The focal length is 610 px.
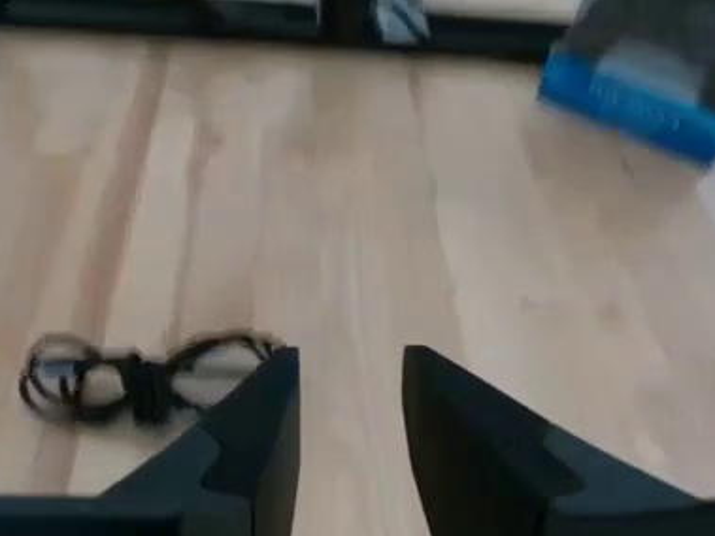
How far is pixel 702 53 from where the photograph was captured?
52.1cm

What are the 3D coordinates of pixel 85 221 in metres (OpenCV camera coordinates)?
(-0.196, -0.033, 0.421)

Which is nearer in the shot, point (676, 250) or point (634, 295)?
point (634, 295)

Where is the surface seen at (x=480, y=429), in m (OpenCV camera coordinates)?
(0.014, 0.019, 0.074)

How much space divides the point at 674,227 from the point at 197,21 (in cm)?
46.2

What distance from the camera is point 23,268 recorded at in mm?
387

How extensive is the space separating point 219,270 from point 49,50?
1.040ft

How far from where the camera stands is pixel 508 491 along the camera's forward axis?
6.7cm

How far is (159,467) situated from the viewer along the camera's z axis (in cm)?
6.2

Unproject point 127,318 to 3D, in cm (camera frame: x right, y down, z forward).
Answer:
(-14.8, 3.2, 37.7)

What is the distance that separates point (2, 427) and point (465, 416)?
0.328 metres

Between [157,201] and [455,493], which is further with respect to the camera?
[157,201]

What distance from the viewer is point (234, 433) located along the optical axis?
7.1 cm

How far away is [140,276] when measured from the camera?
0.399 meters

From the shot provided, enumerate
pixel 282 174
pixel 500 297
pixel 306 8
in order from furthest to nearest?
1. pixel 306 8
2. pixel 282 174
3. pixel 500 297

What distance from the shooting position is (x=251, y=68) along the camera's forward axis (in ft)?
1.874

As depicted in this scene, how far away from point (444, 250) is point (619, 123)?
0.796 ft

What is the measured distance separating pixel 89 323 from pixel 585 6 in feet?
1.572

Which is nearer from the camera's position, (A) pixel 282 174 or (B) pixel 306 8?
(A) pixel 282 174

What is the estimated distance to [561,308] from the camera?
0.440m

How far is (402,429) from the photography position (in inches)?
14.22

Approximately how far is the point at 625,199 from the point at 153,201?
1.247ft

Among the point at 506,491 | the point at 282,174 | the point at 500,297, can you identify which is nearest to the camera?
the point at 506,491
